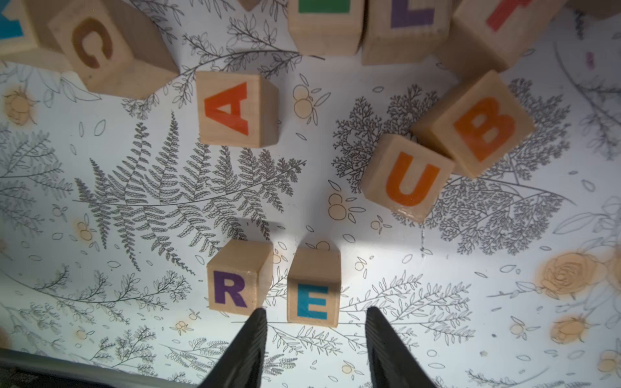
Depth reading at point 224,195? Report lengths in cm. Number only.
14
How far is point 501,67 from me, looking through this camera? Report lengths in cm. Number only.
8
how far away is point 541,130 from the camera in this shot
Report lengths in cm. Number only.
11
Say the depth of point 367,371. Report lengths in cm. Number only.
16
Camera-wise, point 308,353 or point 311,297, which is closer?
point 311,297
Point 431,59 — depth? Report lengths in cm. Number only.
11
